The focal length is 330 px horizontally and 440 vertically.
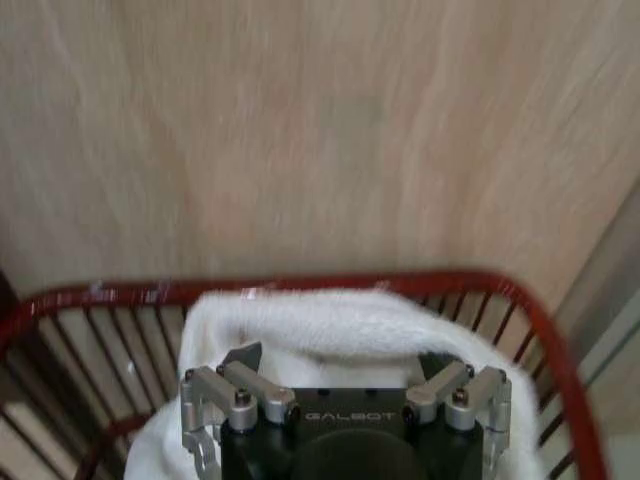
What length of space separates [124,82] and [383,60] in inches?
6.25

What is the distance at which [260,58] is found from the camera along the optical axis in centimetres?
19.6

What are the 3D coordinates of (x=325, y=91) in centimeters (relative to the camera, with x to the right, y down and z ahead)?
(0.1, -7.3, 20.9)

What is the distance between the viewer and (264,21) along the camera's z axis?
7.37 inches

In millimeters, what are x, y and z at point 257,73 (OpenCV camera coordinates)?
(-41, -78, 200)

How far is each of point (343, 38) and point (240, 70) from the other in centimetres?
6.4

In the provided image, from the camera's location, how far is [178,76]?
19.8 centimetres

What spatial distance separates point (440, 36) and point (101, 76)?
20.5 centimetres

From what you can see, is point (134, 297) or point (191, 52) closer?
point (191, 52)

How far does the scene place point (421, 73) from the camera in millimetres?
207

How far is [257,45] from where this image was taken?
0.193 m

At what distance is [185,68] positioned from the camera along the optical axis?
19.6cm

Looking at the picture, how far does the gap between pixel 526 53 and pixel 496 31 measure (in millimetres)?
25

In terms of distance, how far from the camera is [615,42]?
0.204m

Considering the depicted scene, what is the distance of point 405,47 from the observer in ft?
0.654

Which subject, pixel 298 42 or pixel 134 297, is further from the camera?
pixel 134 297
